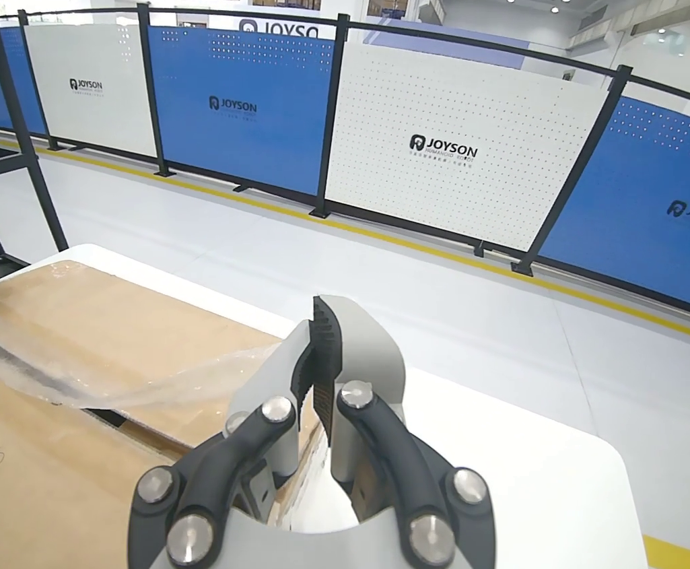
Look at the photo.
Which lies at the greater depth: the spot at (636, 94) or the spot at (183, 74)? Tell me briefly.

The spot at (183, 74), it's more distant.

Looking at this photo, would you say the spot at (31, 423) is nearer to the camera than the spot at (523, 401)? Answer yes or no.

yes

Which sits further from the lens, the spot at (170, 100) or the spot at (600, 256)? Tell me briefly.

The spot at (170, 100), by depth.

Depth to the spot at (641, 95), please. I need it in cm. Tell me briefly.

I'd estimate 171 cm.

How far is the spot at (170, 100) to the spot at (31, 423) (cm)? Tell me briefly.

roughly 291 cm

